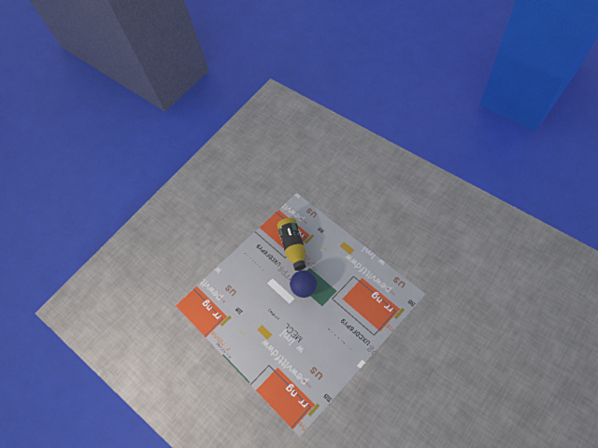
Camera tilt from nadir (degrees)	28
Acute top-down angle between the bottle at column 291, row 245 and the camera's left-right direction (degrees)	74
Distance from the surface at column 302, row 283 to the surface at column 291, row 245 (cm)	11
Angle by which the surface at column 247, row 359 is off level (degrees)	0
